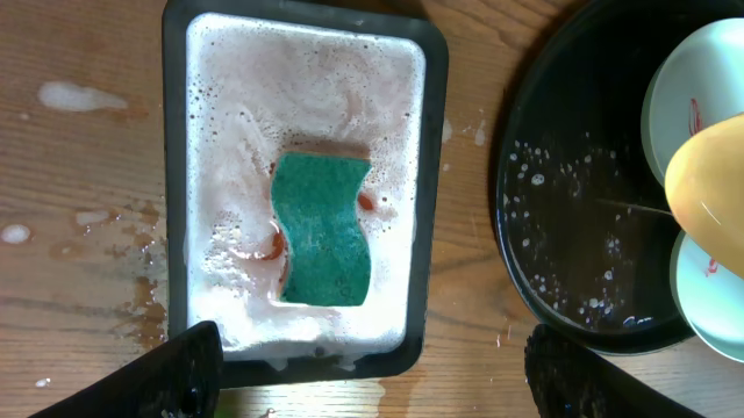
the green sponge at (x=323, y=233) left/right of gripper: left
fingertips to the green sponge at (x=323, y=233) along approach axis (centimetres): 17.1
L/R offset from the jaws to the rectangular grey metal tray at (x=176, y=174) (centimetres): left: 13.5
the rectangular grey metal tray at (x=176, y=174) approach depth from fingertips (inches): 6.6
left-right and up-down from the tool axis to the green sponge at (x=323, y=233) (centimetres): left: 3.8; down: 6.6
